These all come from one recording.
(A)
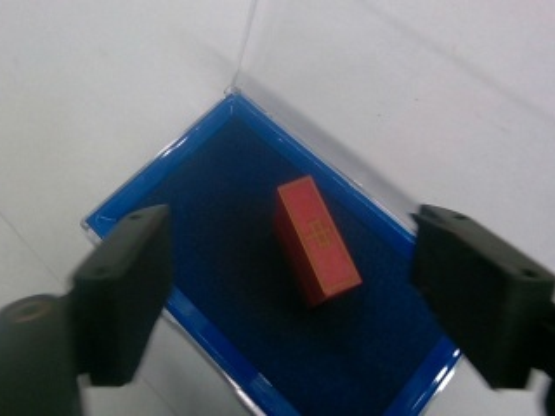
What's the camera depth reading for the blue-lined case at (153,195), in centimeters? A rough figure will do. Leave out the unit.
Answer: 15
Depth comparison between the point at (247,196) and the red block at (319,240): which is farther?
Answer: point at (247,196)
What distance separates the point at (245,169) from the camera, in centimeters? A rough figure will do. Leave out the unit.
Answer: 15
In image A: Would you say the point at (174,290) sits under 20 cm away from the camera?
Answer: Yes
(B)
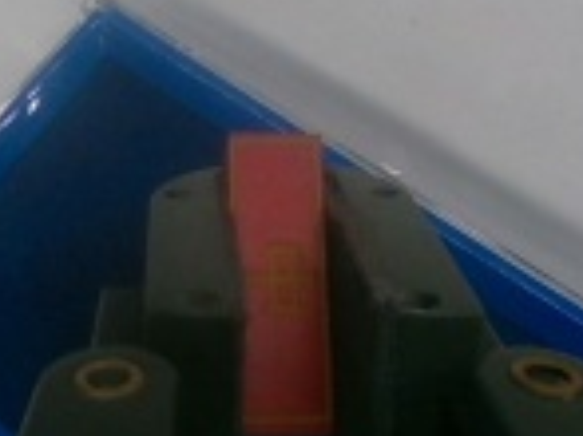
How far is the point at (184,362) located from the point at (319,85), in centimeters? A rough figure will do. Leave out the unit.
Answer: 11
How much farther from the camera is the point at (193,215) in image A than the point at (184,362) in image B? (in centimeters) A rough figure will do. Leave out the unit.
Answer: 7
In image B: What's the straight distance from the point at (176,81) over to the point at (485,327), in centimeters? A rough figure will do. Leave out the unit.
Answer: 10
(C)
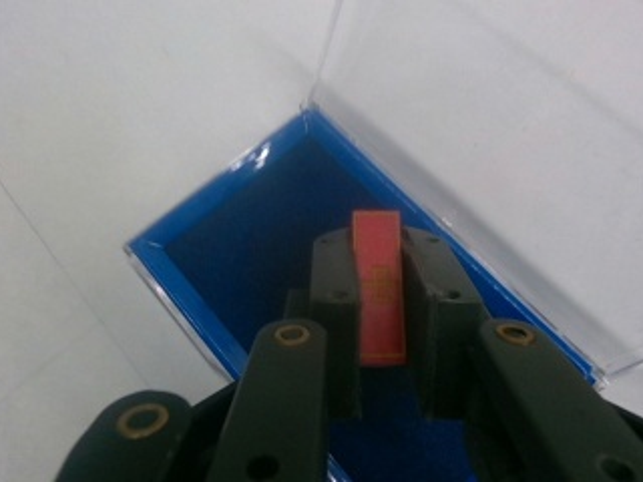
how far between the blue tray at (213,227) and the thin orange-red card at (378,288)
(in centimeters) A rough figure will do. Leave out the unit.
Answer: 8
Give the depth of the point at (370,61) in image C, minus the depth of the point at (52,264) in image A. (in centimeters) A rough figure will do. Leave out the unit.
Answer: 4
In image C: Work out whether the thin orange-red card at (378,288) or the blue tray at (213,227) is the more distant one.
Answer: blue tray
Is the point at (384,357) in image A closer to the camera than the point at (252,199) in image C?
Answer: Yes
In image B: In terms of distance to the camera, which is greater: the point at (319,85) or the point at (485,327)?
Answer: point at (319,85)
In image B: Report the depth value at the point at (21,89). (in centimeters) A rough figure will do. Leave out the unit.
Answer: 16
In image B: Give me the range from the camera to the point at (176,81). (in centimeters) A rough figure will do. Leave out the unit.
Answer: 16
